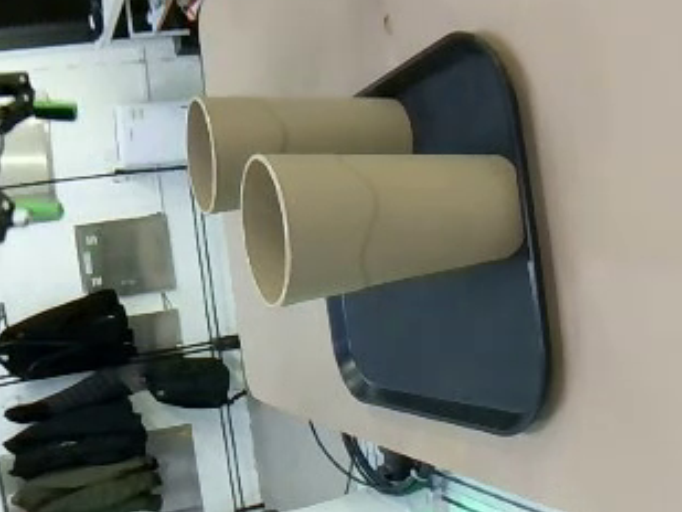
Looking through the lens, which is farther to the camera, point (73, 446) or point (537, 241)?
point (73, 446)

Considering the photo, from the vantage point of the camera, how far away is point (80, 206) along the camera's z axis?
4117 mm

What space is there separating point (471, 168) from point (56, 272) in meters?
3.881

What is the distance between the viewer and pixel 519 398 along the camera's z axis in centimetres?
50.6

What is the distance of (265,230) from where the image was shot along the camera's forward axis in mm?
488

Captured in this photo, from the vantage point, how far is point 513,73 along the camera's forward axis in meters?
0.480

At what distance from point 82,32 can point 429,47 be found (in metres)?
4.121

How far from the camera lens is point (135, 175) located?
4.212 meters

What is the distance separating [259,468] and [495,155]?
393.4 cm

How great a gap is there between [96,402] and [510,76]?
146.42 inches

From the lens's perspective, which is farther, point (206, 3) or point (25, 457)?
point (25, 457)

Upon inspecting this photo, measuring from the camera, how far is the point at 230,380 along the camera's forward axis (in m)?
4.097

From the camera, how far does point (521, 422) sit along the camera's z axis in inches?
19.05

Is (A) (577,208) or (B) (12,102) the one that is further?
(B) (12,102)

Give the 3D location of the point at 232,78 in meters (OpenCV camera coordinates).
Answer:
(-0.140, -0.235, 1.034)

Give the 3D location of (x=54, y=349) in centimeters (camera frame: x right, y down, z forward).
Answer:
(-142.9, 45.0, 381.0)

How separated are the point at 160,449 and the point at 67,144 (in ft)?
5.601

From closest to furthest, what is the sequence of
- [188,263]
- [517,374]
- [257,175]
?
[257,175] → [517,374] → [188,263]

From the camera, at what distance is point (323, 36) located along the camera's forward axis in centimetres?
74.2

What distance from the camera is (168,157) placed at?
4.263 meters

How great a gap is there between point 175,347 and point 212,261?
511mm

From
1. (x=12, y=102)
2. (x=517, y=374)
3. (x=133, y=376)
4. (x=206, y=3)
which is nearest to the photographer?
(x=517, y=374)

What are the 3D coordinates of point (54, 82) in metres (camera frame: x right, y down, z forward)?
(-1.527, -0.960, 4.084)
